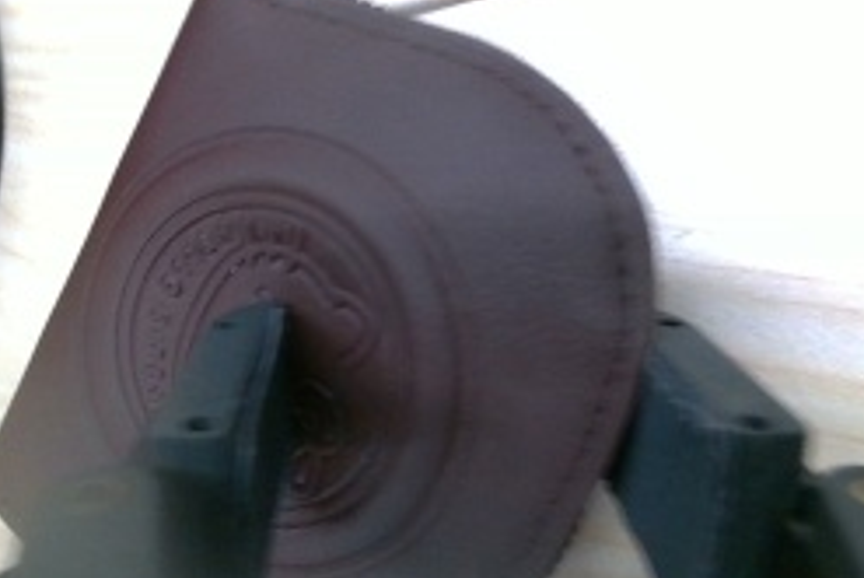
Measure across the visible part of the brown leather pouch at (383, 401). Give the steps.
Real span ≈ 7.4 cm
Edges: (79, 263), (586, 493)
Apparent span = √((586 − 79)² + (493 − 263)²) = 557 px
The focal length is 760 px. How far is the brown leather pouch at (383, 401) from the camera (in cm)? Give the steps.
Distance from the camera = focal length × real span ÷ apparent span = 760 × 7.4 ÷ 557 = 10.1 cm
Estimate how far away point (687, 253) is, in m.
0.116
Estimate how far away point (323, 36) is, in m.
0.105
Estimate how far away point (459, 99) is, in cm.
9.9
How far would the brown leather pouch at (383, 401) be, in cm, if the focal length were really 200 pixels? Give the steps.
Distance from the camera = focal length × real span ÷ apparent span = 200 × 7.4 ÷ 557 = 2.7 cm
